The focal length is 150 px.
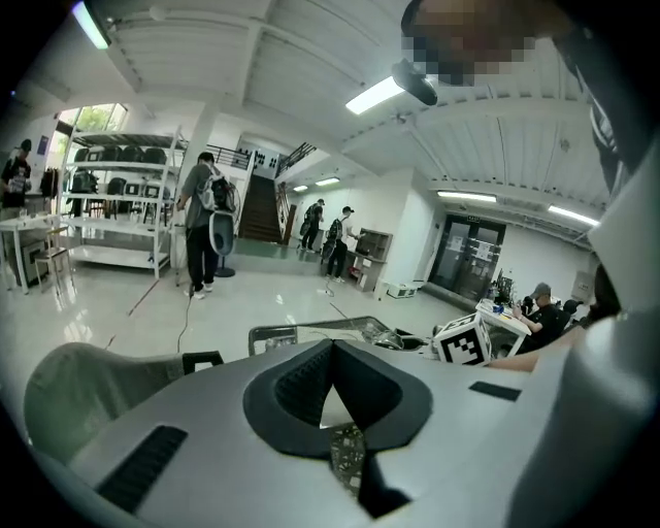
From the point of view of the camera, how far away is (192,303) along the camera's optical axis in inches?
52.23

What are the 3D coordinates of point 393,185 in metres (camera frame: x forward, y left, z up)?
(3.133, -1.407, 1.719)

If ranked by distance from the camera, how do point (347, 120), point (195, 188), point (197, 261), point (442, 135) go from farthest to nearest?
1. point (347, 120)
2. point (442, 135)
3. point (197, 261)
4. point (195, 188)

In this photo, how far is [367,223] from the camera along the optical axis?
143.52 inches

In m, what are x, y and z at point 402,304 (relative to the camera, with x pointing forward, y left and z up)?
(2.934, -1.467, -0.872)

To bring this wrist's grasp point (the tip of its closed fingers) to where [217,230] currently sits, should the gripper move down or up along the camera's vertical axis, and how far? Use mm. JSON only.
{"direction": "up", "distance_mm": 371}

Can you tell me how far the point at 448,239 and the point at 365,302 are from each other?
3.791 meters

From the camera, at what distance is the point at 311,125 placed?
2254mm

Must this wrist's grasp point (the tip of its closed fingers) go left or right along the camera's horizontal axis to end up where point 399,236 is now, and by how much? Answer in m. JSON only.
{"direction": "right", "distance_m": 1.448}

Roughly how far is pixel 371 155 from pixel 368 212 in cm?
132.3

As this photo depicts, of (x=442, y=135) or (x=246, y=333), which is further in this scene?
(x=442, y=135)

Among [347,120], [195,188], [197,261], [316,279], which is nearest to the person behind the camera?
[195,188]

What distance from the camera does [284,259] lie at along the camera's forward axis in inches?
116.68

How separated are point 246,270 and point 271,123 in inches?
102.08

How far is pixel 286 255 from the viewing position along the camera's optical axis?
3.345 meters

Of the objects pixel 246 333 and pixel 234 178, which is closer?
pixel 246 333

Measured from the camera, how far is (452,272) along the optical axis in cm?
409.5

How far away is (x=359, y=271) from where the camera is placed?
3.442m

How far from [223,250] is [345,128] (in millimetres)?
2674

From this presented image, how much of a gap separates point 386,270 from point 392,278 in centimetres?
36.8

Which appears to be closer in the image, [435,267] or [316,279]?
[316,279]

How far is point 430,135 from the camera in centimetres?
170.1

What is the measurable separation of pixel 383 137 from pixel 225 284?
3.166 metres

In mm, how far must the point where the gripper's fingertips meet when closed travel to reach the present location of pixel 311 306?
2056

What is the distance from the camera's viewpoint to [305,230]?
4167 mm

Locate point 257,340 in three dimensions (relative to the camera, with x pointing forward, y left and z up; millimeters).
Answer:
(461, 245, -265)

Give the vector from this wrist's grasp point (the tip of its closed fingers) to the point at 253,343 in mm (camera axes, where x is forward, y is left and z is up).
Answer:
(328, 257, -212)
